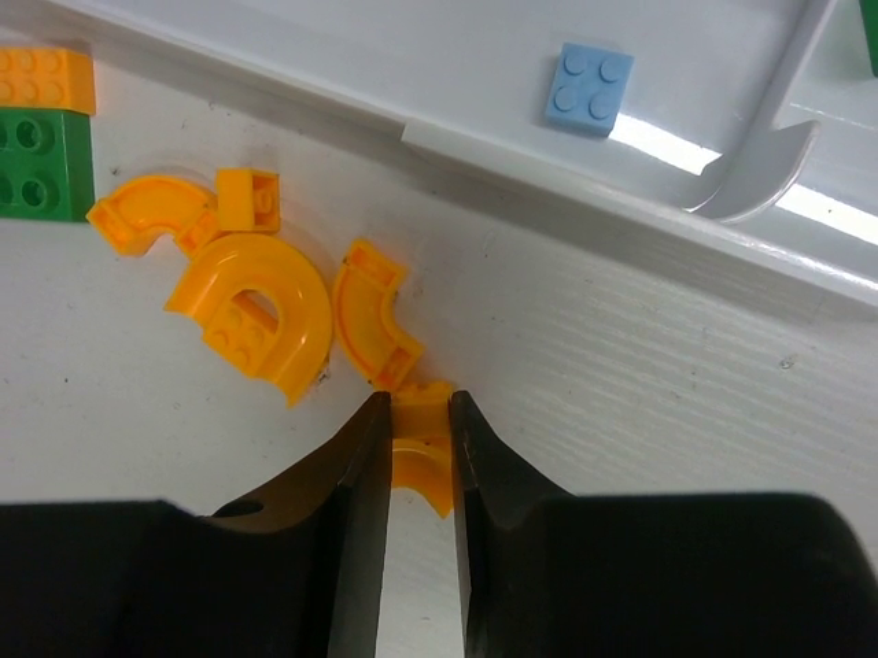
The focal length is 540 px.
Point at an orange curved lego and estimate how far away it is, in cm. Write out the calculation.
Location: (281, 348)
Opposite edges: (195, 255), (327, 353)
Size in the image = sqrt((327 - 195)^2 + (353 - 255)^2) = 164 px
True size ≈ 4.6 cm
Depth = focal length * true size / size in the image = 540 * 4.6 / 164 = 15.1 cm
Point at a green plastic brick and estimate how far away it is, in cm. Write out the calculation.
Location: (47, 177)
Opposite edges: (47, 110), (47, 220)
Size in the image = 220 - 110 = 110 px
True size ≈ 3.1 cm
Depth = focal length * true size / size in the image = 540 * 3.1 / 110 = 15.2 cm
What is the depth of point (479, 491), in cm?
8.0
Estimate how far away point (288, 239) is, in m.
0.156
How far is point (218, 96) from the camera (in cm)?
15.1
